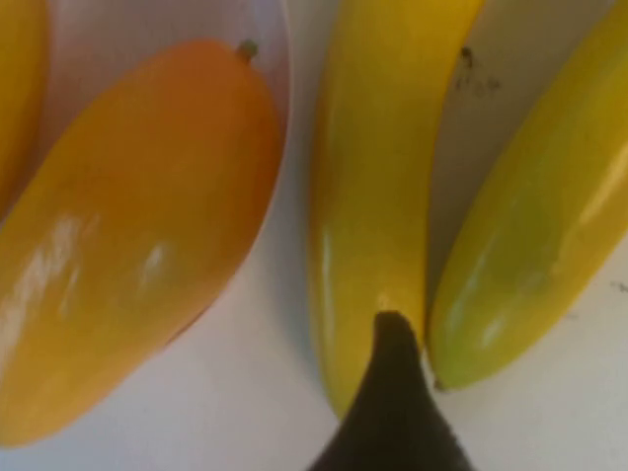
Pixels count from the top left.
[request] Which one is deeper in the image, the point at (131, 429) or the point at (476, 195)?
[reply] The point at (131, 429).
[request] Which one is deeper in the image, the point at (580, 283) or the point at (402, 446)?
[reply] The point at (580, 283).
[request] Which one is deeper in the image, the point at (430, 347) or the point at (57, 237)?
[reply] The point at (430, 347).
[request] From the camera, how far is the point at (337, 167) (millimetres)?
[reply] 178 mm.
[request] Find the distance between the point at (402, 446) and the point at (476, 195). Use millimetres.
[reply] 143 mm.
